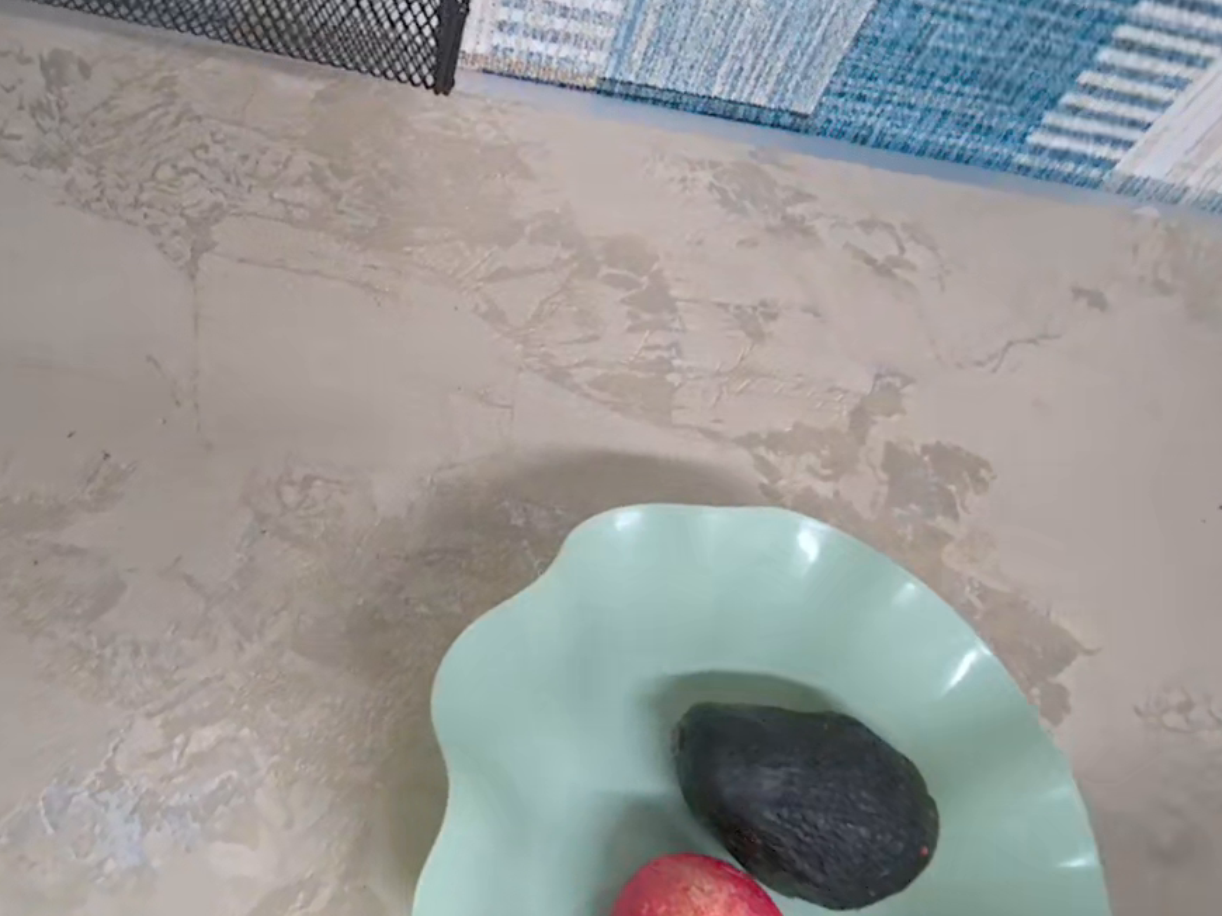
Q: Cutting the print down the middle and keeping only the left piece, would you still have most of the avocado?
A: no
Q: If the avocado were knocked straight sideways toward the closer of the photo's left and right edges, which edge would it head for, right or left?
A: right
